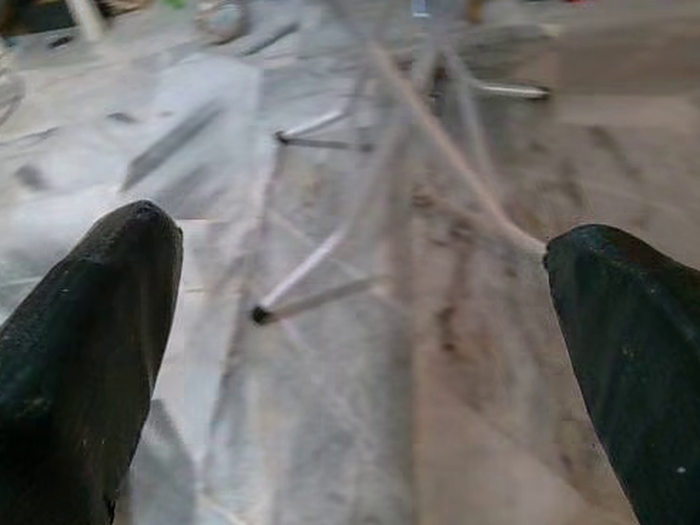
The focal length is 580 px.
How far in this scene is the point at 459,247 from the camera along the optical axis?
1052 millimetres

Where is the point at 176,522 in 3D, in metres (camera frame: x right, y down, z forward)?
(-0.251, 0.374, 0.831)

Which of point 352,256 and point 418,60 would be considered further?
point 352,256

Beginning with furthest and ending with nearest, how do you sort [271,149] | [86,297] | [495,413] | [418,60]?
[271,149] → [495,413] → [418,60] → [86,297]

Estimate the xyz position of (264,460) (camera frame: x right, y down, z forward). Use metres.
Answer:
(-0.129, 0.295, 0.868)

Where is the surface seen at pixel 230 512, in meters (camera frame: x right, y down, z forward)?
(-0.172, 0.357, 0.830)

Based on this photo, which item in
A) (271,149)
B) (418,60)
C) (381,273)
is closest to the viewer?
(418,60)

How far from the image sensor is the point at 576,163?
1128 mm

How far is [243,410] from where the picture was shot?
921 mm

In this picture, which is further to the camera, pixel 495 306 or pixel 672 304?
pixel 495 306

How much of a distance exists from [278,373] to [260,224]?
34.9cm

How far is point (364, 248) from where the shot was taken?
1.089m

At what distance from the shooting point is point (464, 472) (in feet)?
2.696

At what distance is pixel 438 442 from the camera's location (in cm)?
85.0

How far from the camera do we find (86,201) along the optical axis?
1.309 meters

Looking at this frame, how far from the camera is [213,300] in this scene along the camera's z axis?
1067mm

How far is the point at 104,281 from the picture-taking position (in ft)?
0.234

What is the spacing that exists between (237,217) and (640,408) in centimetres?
116.1

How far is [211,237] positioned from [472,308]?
1.787 feet

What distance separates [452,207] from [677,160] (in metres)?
0.419

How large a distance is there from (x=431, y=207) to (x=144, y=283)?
1.066 metres

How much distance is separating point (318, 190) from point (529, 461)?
659mm
